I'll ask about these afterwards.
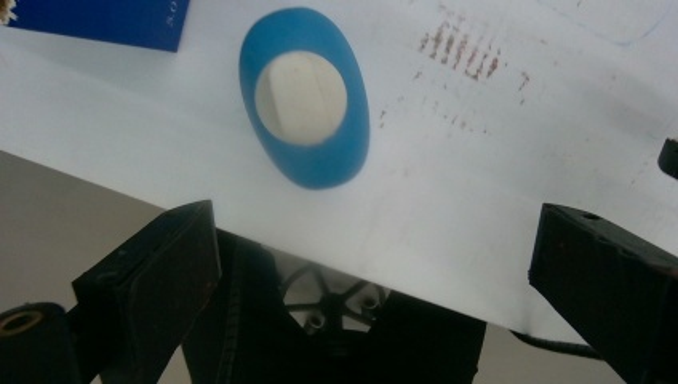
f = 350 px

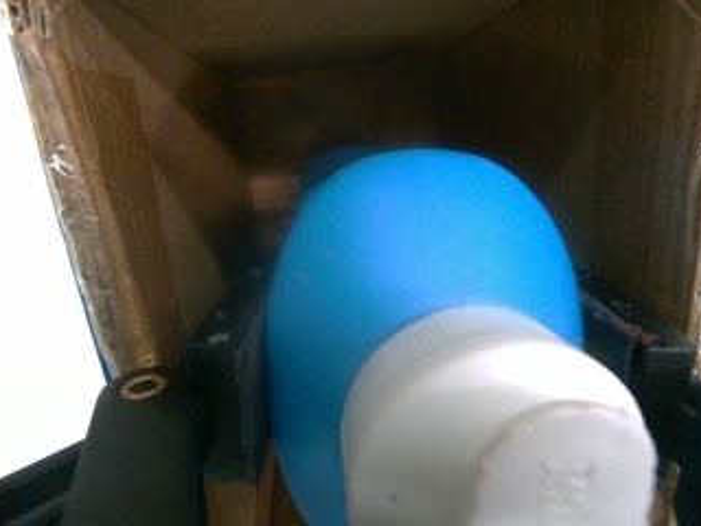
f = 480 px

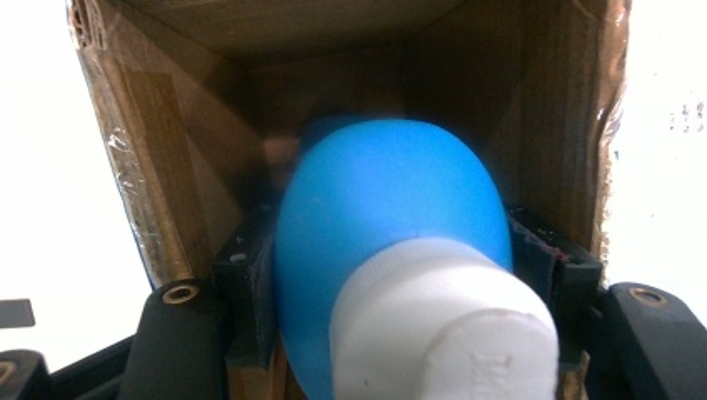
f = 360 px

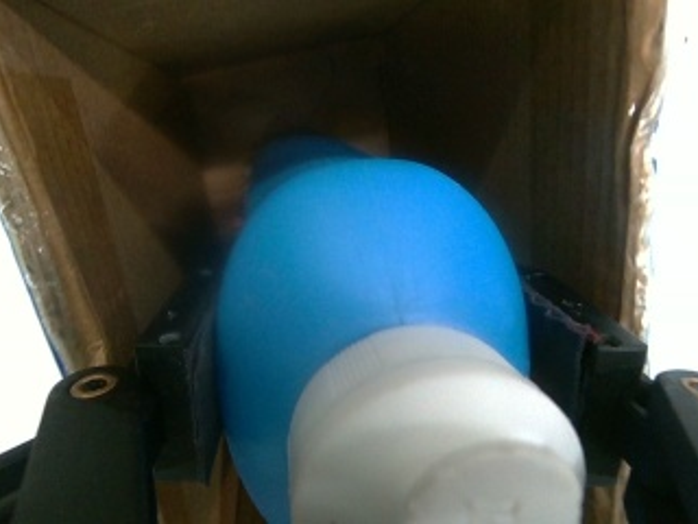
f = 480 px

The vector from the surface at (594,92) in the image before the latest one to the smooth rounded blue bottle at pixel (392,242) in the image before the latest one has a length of 2.2 inches.
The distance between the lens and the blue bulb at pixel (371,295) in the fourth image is 2.7 inches.
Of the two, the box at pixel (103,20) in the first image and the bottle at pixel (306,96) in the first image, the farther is the box.
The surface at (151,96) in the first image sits 11.6 inches from the camera.
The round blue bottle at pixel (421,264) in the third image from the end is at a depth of 2.7 inches.
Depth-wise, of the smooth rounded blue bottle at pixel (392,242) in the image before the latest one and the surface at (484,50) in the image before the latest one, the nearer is the smooth rounded blue bottle at pixel (392,242) in the image before the latest one.
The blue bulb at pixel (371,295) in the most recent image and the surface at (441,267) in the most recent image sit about 0.5 inches from each other.
